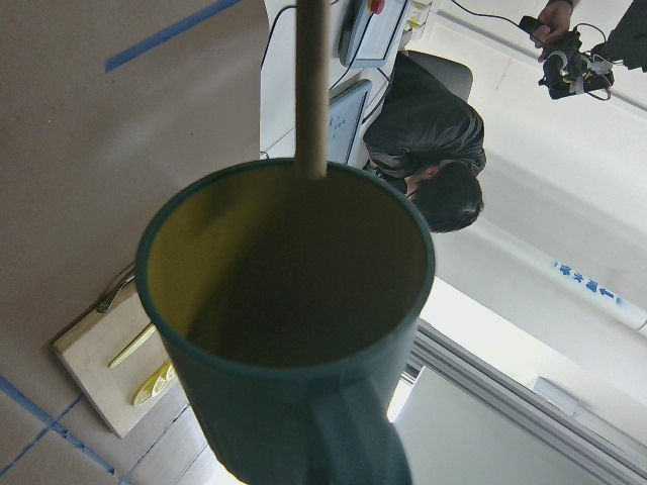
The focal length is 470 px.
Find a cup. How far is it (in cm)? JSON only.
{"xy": [286, 335], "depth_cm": 18.1}
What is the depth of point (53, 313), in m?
0.473
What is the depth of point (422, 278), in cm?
12.3
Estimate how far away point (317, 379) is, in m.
0.092
